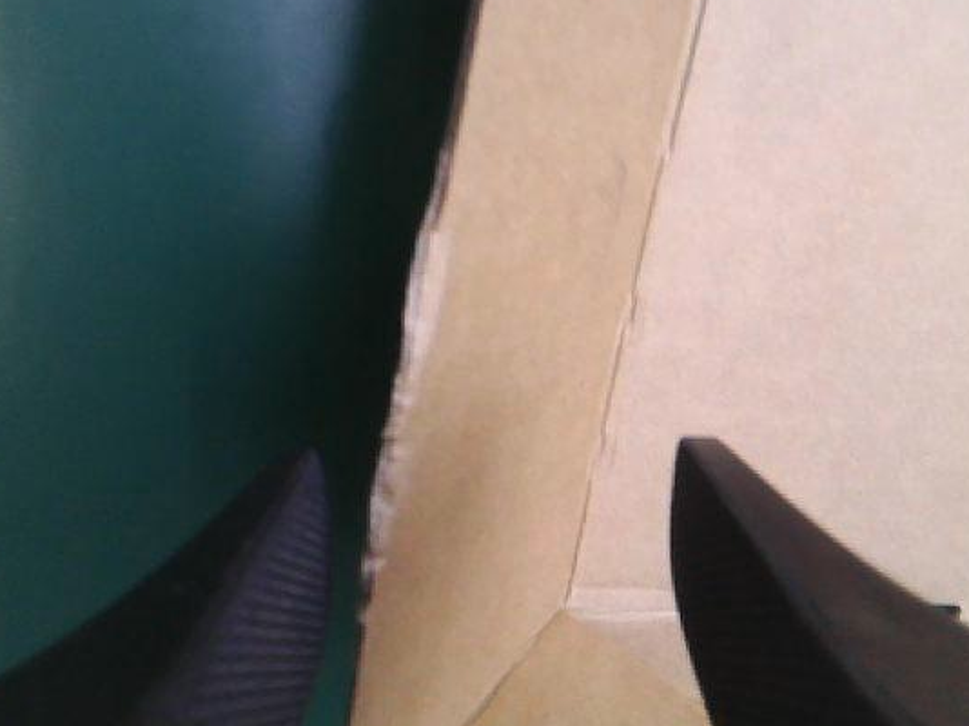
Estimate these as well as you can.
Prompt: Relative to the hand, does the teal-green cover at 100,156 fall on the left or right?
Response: Left.

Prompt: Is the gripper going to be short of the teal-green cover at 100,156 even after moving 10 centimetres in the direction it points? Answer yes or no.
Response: No.

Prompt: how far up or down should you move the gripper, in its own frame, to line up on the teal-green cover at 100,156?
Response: 3.1 centimetres up.

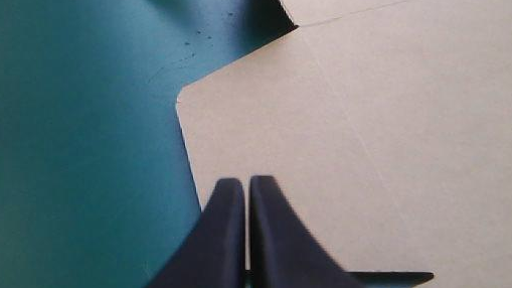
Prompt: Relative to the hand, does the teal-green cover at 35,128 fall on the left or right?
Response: Left.

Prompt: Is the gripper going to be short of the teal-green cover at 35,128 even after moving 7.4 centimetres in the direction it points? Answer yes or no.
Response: Yes.

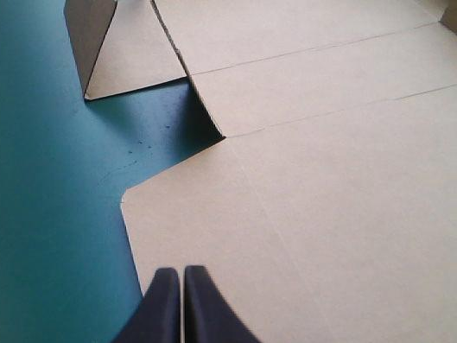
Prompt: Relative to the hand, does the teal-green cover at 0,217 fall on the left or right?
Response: Left.

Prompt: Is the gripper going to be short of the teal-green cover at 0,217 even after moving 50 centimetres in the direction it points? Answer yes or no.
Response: No.

